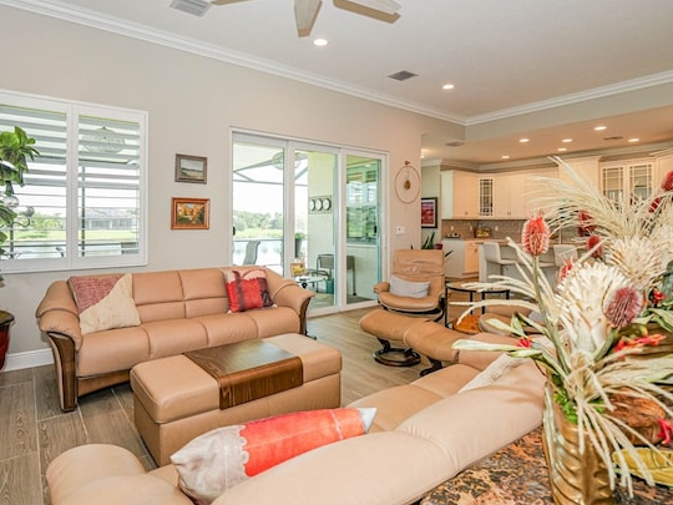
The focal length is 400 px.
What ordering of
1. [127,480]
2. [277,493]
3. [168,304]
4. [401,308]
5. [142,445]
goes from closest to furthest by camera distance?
1. [277,493]
2. [127,480]
3. [142,445]
4. [168,304]
5. [401,308]

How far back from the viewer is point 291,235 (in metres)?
5.20

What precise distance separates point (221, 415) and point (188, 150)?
2.98 m

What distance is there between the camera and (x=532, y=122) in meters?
6.18

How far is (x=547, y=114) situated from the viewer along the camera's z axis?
6.00m

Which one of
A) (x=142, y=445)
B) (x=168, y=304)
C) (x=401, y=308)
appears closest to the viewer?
(x=142, y=445)

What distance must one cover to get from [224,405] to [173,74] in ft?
11.3

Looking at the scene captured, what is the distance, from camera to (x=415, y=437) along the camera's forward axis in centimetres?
92

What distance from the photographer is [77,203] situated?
3.62 m

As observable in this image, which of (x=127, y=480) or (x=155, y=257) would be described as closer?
(x=127, y=480)

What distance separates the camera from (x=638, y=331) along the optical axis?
0.79 meters

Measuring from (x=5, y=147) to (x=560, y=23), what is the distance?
15.6ft

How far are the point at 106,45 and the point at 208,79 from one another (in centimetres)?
99

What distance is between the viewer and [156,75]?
3.97 metres

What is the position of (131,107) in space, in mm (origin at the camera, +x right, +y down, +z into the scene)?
(-2017, -1424, 3840)

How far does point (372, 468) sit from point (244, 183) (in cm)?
436

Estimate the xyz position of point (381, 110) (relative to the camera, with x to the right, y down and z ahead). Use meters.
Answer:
(0.68, -2.13, 5.89)

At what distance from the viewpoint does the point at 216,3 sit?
10.9ft

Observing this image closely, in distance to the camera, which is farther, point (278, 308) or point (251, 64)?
point (251, 64)

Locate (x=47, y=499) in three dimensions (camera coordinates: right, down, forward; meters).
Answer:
(-1.35, 1.15, 1.89)

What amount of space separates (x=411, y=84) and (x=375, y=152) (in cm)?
107

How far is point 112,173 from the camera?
3.79m

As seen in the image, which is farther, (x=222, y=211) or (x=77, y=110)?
(x=222, y=211)
